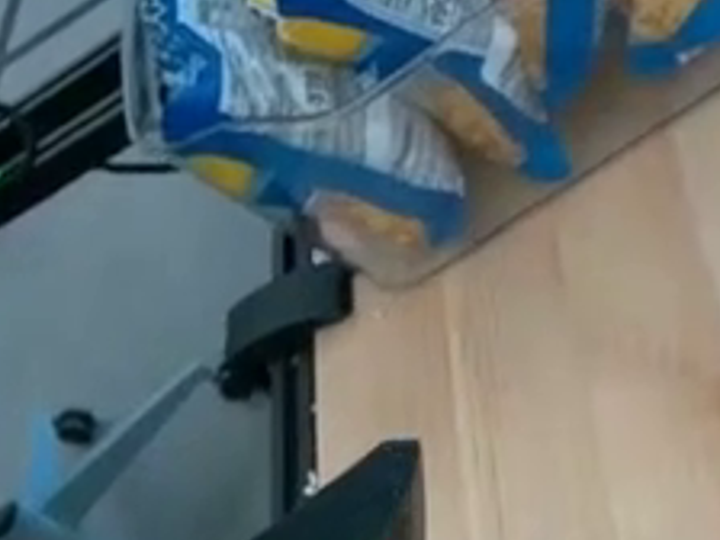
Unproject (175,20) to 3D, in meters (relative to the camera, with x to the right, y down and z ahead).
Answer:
(-0.058, -0.081, 0.353)

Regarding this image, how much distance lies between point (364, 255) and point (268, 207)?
4.2 cm

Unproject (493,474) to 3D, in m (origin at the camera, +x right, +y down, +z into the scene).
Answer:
(0.042, 0.063, 0.318)

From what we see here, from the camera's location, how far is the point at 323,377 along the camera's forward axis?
0.389 meters

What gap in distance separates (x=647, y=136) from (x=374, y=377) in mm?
127

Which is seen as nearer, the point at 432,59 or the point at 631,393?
the point at 631,393

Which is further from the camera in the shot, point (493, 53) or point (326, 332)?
point (326, 332)

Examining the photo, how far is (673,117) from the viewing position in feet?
1.128

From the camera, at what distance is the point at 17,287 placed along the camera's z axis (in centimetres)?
237.0

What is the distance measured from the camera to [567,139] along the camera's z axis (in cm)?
35.8

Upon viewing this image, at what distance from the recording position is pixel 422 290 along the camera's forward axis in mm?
380

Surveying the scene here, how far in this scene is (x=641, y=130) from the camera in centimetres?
35.1

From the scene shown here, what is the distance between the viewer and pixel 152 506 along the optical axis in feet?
5.631

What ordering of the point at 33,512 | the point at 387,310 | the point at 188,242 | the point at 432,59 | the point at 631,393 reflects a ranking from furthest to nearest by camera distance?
the point at 188,242, the point at 33,512, the point at 387,310, the point at 432,59, the point at 631,393

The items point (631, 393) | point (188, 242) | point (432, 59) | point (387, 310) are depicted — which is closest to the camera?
point (631, 393)

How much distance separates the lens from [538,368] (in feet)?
1.075

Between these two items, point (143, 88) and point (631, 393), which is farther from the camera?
point (143, 88)

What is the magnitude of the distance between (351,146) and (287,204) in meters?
0.030

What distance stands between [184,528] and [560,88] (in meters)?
1.407

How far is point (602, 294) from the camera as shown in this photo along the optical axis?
12.84 inches

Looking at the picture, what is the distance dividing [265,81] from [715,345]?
161 mm

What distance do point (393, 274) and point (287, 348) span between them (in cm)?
5.6

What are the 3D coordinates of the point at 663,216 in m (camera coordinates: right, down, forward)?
(0.098, -0.017, 0.326)
